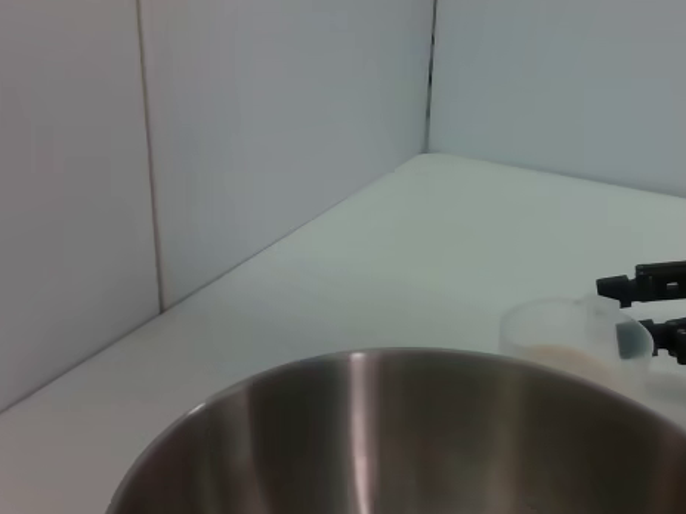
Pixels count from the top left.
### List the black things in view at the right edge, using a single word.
Gripper

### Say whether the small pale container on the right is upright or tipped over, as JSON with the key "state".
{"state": "upright"}

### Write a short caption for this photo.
Shiny metal vessel and small pale container

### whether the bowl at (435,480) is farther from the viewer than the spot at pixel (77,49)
No.

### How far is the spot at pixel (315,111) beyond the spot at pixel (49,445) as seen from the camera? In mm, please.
My estimate is 232 millimetres.

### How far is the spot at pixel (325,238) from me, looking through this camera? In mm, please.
About 710 millimetres from the camera.

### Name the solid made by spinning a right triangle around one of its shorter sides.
A cone

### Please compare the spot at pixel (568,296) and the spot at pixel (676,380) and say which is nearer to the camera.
That would be the spot at pixel (676,380).

